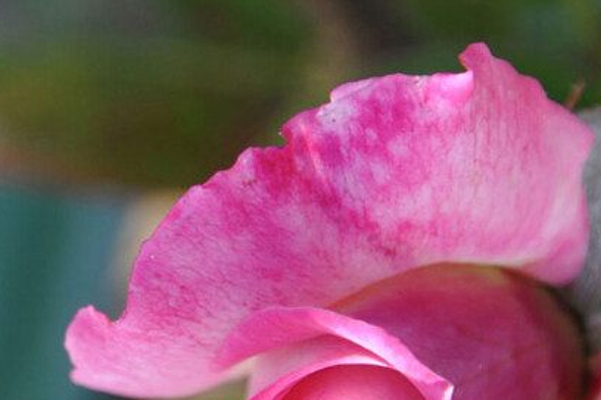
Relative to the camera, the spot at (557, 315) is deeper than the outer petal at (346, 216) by 3 cm.
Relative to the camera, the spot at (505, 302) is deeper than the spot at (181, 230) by 2 cm.
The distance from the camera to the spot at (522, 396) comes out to 16 cm.
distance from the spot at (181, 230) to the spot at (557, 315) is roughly 5 cm
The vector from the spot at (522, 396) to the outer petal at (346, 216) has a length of 3 cm.
